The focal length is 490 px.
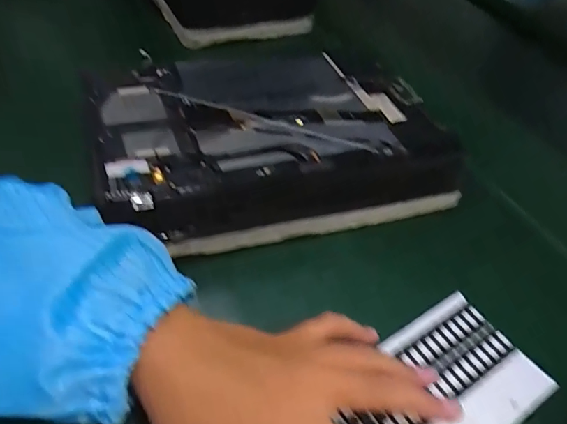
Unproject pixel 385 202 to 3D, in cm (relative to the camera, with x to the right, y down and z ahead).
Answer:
(7.3, -0.7, 34.7)

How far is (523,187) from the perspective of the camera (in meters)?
1.29

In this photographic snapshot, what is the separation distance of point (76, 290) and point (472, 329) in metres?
0.23

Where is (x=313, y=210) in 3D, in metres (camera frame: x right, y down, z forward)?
(0.020, -0.001, 0.325)

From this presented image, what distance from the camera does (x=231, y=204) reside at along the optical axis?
0.965 feet

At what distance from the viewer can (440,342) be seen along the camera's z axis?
11.47 inches

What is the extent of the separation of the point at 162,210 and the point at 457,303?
0.19 meters

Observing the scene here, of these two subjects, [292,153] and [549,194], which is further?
[549,194]

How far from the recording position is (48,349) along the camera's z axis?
0.660 ft

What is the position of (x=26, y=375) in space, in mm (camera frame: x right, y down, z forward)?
(-105, 67, 200)

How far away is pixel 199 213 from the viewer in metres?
0.29

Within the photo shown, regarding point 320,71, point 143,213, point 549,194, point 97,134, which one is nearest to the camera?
point 143,213

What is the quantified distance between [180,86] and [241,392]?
22.7 cm

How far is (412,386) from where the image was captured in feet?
0.76

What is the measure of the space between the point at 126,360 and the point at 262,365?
0.201 ft

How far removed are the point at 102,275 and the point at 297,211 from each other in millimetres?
135

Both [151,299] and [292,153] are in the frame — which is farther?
[292,153]

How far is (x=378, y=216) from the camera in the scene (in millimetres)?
351

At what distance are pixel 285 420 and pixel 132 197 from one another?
0.14 metres

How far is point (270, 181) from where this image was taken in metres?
0.30

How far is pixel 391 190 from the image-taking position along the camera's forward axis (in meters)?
0.34

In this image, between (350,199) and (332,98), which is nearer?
(350,199)

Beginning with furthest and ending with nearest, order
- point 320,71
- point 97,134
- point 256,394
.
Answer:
point 320,71 → point 97,134 → point 256,394
